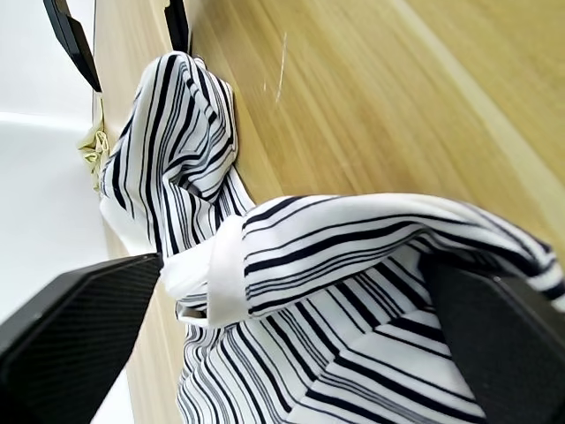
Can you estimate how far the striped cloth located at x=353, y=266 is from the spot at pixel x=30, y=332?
74 mm
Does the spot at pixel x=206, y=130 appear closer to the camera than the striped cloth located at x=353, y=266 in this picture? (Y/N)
N
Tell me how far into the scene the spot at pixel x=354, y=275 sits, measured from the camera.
91 mm
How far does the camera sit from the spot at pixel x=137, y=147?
164 mm
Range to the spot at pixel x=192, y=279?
121 mm
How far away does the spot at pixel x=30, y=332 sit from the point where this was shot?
46 mm
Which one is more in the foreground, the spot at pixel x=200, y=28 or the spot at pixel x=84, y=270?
The spot at pixel x=84, y=270
